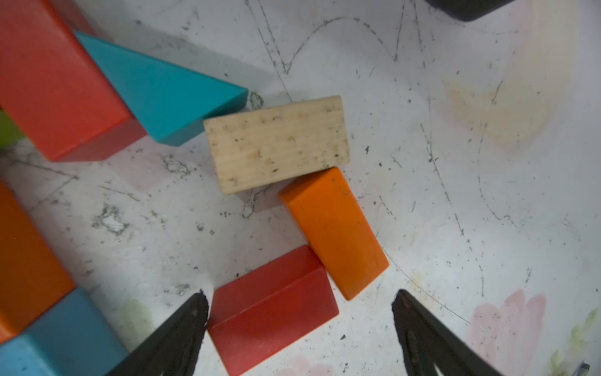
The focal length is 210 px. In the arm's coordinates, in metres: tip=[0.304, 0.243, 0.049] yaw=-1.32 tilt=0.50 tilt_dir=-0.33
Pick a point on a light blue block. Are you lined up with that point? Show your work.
Light blue block: at (172, 97)
Where the gripper would land: (295, 298)
Error right in the picture ≈ -0.048 m
Error up in the picture ≈ 0.082 m
Picture right, in the arm's axes = (cos(yaw), sin(yaw)) = (cos(-1.32), sin(-1.32)) = (0.248, -0.969)
Picture up, in the arm's axes = (-sin(yaw), cos(yaw)) = (0.969, 0.248)
Move = error right × picture right + error up × picture up = -0.048 × (0.248, -0.969) + 0.082 × (0.969, 0.248) = (0.068, 0.067) m
Target = tip + move = (0.304, 0.243) + (0.068, 0.067) = (0.372, 0.310) m
Length of the move = √(0.068² + 0.067²) = 0.095 m
Lined up (within 0.02 m)? 0.095 ≥ 0.02, so no
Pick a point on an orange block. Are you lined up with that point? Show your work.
Orange block: at (318, 197)
Where the gripper would land: (295, 298)
Error right in the picture ≈ 0.009 m
Error up in the picture ≈ 0.045 m
Picture right, in the arm's axes = (cos(yaw), sin(yaw)) = (cos(-1.32), sin(-1.32)) = (0.248, -0.969)
Picture up, in the arm's axes = (-sin(yaw), cos(yaw)) = (0.969, 0.248)
Move = error right × picture right + error up × picture up = 0.009 × (0.248, -0.969) + 0.045 × (0.969, 0.248) = (0.046, 0.002) m
Target = tip + move = (0.304, 0.243) + (0.046, 0.002) = (0.350, 0.245) m
Length of the move = √(0.046² + 0.002²) = 0.046 m
Lined up (within 0.02 m)? 0.046 ≥ 0.02, so no
